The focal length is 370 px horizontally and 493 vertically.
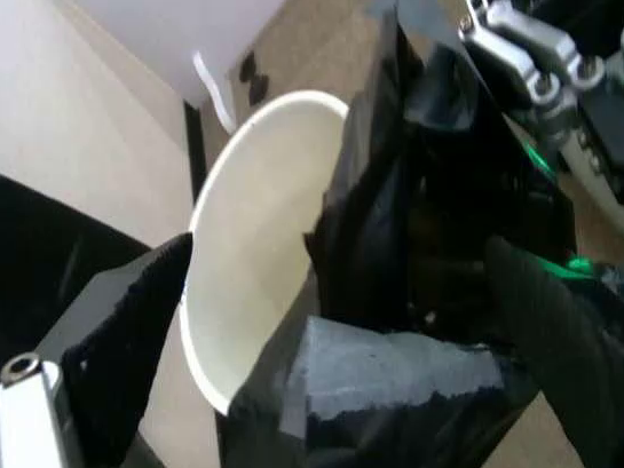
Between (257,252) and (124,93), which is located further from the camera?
(124,93)

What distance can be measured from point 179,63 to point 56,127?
381mm

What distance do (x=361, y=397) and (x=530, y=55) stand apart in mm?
126

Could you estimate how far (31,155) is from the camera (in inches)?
22.02

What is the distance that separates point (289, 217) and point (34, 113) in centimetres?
44.6

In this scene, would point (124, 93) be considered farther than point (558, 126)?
Yes

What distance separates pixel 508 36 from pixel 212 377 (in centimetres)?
32.7

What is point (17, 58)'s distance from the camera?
612 millimetres

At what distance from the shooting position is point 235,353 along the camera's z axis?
42.2 cm

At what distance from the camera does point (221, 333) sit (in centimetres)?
43.1

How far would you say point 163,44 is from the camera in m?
0.90

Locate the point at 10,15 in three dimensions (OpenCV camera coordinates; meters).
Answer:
(-0.518, -0.282, 0.637)

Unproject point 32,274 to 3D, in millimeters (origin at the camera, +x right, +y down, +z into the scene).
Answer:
(-332, 36, 435)

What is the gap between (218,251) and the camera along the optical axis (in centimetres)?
47.0

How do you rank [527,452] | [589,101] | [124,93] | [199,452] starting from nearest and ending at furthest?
[589,101] → [527,452] → [199,452] → [124,93]

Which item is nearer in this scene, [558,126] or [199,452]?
[558,126]

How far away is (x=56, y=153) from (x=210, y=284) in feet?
1.17

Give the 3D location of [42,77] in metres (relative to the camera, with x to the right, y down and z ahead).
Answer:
(-0.466, -0.204, 0.640)

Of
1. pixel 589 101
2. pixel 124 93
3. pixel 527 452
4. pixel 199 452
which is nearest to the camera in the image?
pixel 589 101

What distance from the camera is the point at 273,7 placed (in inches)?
36.13

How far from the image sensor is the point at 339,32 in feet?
2.61

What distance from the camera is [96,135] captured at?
0.69 metres

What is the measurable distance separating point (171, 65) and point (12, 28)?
353 millimetres
